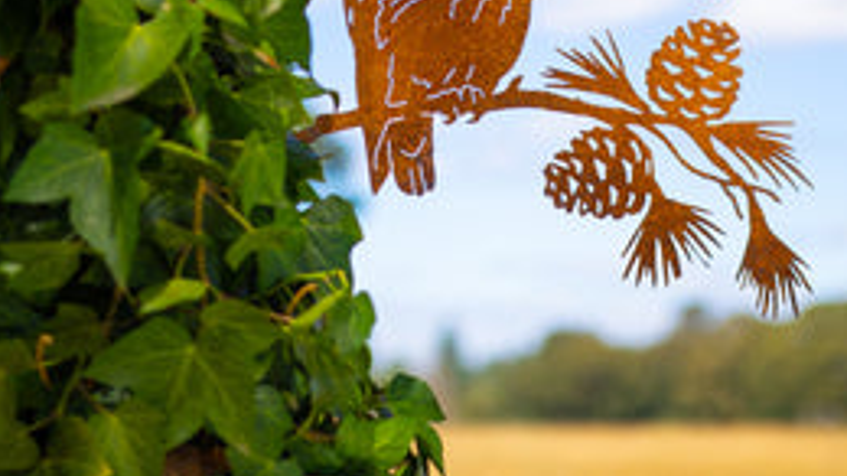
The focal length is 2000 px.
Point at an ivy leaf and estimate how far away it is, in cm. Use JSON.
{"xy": [193, 370], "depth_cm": 81.3}
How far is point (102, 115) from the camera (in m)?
0.809
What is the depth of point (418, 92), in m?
1.019
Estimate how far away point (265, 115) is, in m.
0.868
